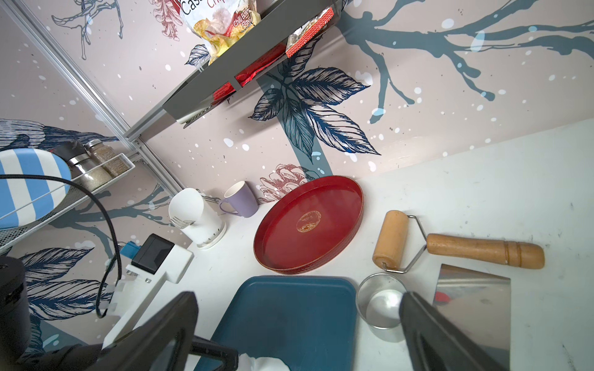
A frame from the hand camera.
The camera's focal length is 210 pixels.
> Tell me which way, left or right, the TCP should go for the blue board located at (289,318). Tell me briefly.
Left, no doubt.
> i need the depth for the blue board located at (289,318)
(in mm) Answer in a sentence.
That's 349 mm.
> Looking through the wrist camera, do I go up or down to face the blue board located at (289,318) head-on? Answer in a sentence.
Move the hand down.
